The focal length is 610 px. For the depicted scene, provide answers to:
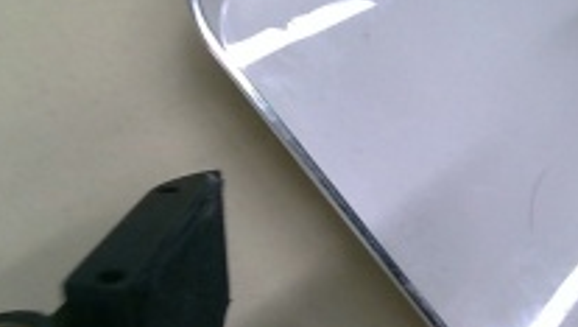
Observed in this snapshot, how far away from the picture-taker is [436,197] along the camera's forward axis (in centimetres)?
15.1

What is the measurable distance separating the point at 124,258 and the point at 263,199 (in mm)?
67

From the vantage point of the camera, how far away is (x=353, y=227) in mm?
139

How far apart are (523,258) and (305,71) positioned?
2.91 inches

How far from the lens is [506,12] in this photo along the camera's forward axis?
180mm

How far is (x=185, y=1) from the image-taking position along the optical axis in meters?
0.16

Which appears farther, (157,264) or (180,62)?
(180,62)

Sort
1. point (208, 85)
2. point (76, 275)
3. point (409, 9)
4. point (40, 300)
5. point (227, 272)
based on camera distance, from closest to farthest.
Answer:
point (76, 275) → point (227, 272) → point (40, 300) → point (208, 85) → point (409, 9)

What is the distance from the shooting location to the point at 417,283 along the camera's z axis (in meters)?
0.14

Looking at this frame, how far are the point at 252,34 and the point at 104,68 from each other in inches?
1.42

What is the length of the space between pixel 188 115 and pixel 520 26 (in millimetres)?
103

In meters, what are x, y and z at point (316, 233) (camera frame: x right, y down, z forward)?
(0.007, 0.016, 0.141)

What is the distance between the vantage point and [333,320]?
134 mm

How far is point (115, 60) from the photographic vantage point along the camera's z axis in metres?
0.15

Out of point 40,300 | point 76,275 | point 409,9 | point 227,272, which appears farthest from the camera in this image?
point 409,9

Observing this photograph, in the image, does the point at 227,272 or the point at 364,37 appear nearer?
the point at 227,272

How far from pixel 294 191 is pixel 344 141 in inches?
0.75

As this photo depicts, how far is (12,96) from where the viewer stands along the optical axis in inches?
5.53

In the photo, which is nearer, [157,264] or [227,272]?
[157,264]

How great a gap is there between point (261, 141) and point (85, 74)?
1.64 inches

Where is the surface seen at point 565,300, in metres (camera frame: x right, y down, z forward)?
(0.072, 0.035, 0.147)

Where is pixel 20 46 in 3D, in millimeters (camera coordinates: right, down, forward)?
(-58, -25, 145)

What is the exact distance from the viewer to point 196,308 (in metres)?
0.09
